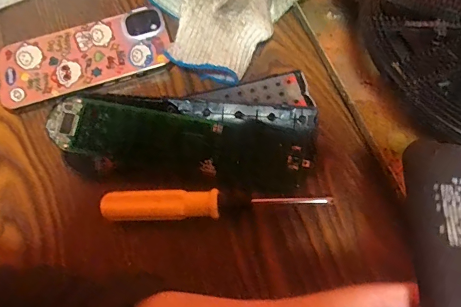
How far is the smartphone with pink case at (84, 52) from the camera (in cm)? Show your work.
Edge pixels: (0, 81), (168, 32)
Real span parallel to the image plane ≈ 15.0 cm
Apparent span = √((168 - 0)² + (81 - 32)²) = 175 px
Focal length ≈ 390 px
Distance from the camera = focal length · real span / apparent span = 390 · 15.0 / 175 = 33.4 cm
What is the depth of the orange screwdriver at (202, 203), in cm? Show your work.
Edge pixels: (99, 207), (332, 198)
Real span parallel to the image plane ≈ 16.3 cm
Apparent span = √((332 - 99)² + (207 - 198)²) = 233 px
Distance from the camera = focal length · real span / apparent span = 390 · 16.3 / 233 = 27.3 cm
